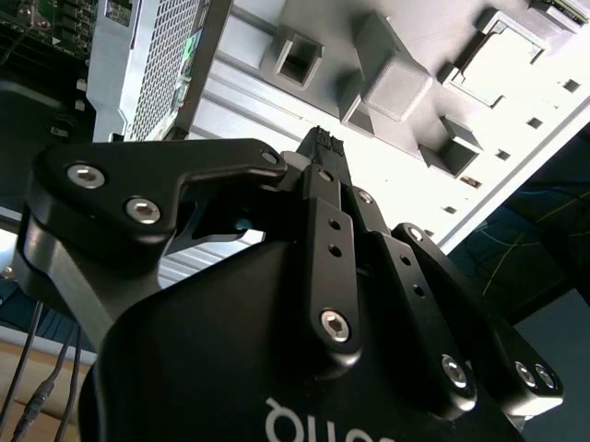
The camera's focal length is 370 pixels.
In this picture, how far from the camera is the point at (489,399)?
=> 0.084 m
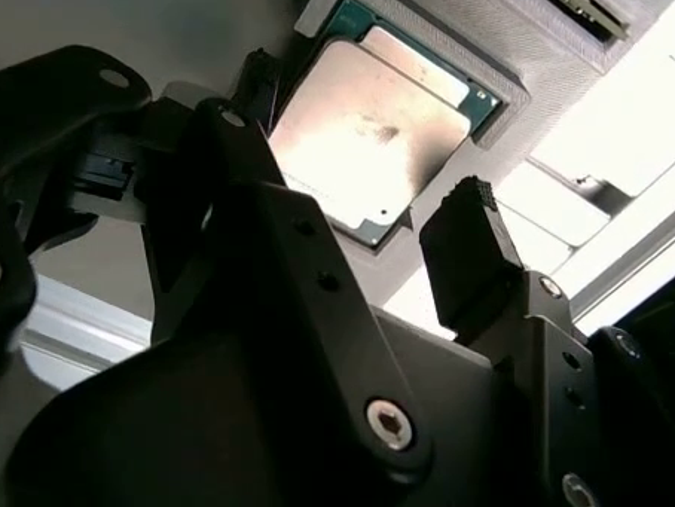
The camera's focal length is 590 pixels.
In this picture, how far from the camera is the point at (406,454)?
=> 0.067 m
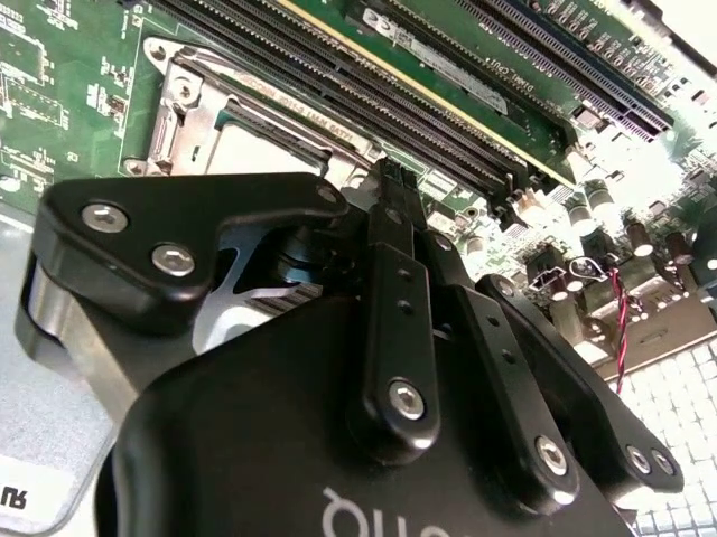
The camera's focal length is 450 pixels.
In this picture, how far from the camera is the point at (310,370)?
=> 0.075 m
